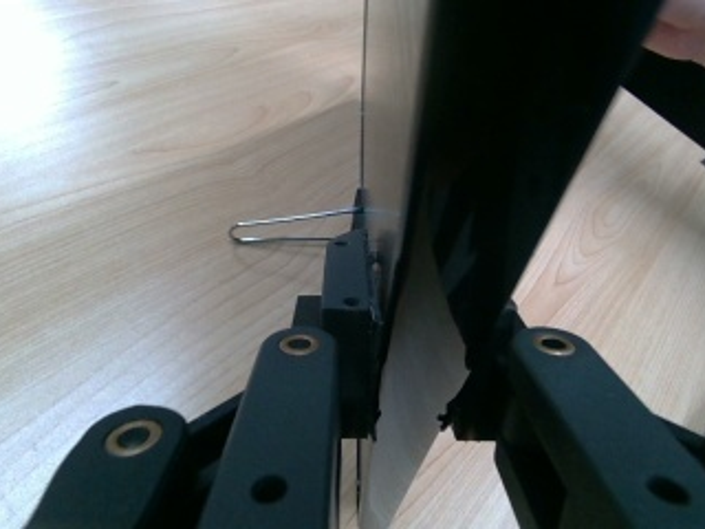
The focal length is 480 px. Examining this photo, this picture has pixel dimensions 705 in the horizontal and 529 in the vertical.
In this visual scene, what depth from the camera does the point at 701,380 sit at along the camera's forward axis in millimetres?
322

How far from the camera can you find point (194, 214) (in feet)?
0.860

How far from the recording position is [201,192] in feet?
0.892

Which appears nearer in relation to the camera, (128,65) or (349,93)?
(128,65)

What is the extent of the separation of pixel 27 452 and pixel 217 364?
78 millimetres

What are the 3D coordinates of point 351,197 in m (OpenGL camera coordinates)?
(-0.001, 0.043, -0.310)

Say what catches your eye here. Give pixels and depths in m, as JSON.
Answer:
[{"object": "panda board", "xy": [496, 142], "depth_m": 0.047}]

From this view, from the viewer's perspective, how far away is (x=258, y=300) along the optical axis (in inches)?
9.69

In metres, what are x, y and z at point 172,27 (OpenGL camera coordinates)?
(-0.131, 0.173, -0.347)

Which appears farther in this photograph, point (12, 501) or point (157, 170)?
point (157, 170)

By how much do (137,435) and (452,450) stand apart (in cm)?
20.3

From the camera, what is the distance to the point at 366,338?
83 millimetres

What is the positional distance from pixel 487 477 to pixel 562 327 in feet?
0.389

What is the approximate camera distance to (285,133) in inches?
12.71

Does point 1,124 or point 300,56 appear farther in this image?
point 300,56

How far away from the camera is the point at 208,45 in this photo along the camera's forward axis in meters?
0.349

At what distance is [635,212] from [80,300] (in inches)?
16.56

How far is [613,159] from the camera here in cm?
45.1
